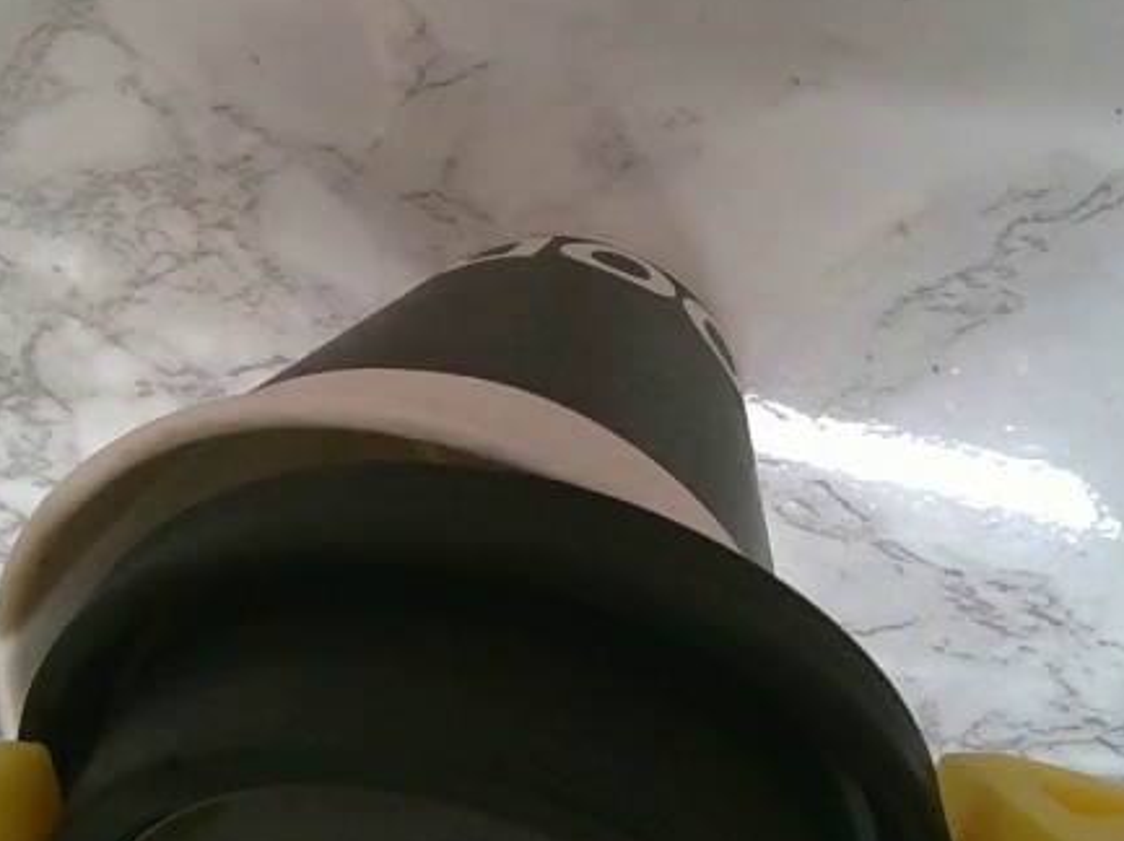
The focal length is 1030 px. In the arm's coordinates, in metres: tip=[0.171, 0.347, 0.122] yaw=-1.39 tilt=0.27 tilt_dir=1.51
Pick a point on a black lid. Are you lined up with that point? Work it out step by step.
Black lid: at (489, 658)
Spot straight below the gripper: (492, 794)
Error right in the picture ≈ 0.004 m
Error up in the picture ≈ 0.026 m
Picture right, in the arm's axes = (cos(yaw), sin(yaw)) = (cos(-1.39), sin(-1.39)) = (0.180, -0.984)
Picture up, in the arm's axes = (-sin(yaw), cos(yaw)) = (0.984, 0.180)
Move = error right * picture right + error up * picture up = 0.004 * (0.180, -0.984) + 0.026 * (0.984, 0.180) = (0.026, 0.001) m
Goal = tip + move = (0.171, 0.347) + (0.026, 0.001) = (0.197, 0.348) m
Distance to move = sqrt(0.026^2 + 0.001^2) = 0.026 m
Lined up (within 0.02 m)? 0.026 >= 0.02, so no
